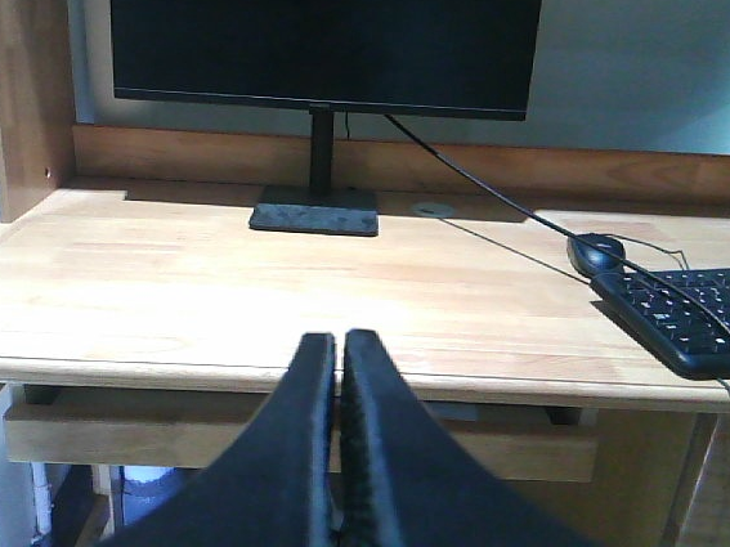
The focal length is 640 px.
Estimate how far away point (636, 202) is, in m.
1.03
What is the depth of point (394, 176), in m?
1.00
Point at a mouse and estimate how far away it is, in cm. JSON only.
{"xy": [592, 254], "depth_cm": 75.6}
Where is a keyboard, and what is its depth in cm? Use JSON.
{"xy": [689, 315], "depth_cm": 61.2}
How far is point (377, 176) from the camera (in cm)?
100.4
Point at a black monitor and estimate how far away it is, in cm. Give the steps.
Location: (322, 12)
Opposite edges: (112, 83), (529, 83)
Size in the image = 529 - 112 = 417 px
Actual size ≈ 52.5 cm
Distance = focal length · actual size / size in the image = 640 · 52.5 / 417 = 80.6 cm
